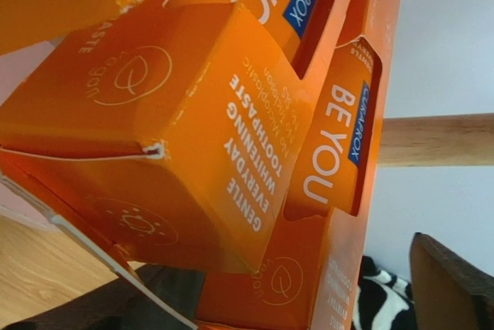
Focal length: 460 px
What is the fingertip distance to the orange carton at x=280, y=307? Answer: Looks like 3.8 centimetres.
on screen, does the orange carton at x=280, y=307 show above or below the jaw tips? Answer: In the shot, the orange carton at x=280, y=307 is below the jaw tips.
